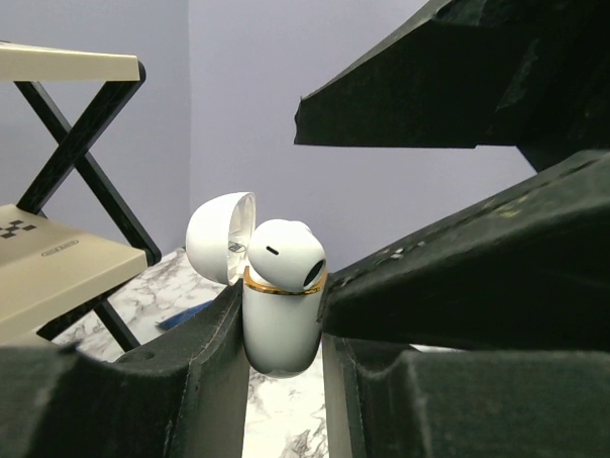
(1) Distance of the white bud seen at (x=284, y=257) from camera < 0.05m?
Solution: No
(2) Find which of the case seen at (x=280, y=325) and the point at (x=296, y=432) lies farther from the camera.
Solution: The point at (x=296, y=432)
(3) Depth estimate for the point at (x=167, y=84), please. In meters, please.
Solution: 0.808m
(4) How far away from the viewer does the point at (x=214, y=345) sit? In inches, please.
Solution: 3.2in
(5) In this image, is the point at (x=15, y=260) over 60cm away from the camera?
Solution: No
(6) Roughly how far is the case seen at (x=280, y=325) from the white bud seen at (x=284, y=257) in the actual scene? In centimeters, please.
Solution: 1.7cm
